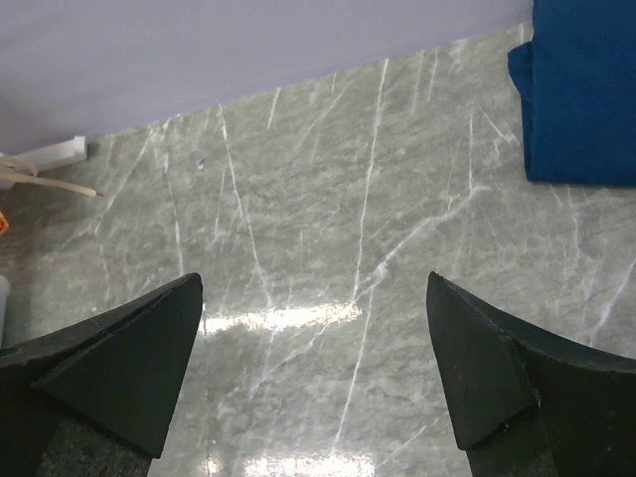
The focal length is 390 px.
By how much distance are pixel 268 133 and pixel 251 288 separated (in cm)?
20.8

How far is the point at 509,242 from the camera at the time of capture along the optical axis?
0.413m

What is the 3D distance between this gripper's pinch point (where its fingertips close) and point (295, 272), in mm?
327

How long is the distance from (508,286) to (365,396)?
19.1 centimetres

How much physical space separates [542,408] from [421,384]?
365 mm

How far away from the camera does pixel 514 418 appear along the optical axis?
0.080m

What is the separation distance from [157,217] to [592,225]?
0.533 m

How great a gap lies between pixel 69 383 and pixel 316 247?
0.401 metres

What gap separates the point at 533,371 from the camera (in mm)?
73

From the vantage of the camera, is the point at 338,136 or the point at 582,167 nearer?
the point at 582,167

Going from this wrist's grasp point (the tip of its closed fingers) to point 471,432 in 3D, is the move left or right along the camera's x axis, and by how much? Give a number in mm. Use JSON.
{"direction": "right", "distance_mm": 44}

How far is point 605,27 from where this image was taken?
401 mm

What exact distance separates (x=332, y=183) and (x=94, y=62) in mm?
329

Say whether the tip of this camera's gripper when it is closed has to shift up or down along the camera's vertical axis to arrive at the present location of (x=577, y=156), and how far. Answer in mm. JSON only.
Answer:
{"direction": "up", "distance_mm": 98}

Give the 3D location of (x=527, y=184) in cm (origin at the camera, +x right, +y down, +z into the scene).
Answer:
(21.8, -5.7, 42.1)

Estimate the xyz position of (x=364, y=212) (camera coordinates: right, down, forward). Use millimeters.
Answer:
(46, -29, 466)

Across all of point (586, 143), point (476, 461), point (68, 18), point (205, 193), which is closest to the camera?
point (476, 461)

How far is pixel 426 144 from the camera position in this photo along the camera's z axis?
462 millimetres

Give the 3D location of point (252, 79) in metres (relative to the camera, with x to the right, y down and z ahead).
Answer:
(-0.098, -0.212, 0.527)

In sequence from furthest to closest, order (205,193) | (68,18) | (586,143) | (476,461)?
(205,193) → (68,18) → (586,143) → (476,461)

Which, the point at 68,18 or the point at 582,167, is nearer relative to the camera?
the point at 582,167

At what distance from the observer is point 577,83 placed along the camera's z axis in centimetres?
39.5

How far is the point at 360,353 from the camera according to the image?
432 mm

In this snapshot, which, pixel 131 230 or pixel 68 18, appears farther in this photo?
pixel 131 230

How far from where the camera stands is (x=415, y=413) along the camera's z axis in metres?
0.403

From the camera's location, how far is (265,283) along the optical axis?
48.2cm

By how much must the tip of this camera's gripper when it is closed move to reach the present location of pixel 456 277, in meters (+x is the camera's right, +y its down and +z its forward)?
(0.147, 0.026, 0.272)
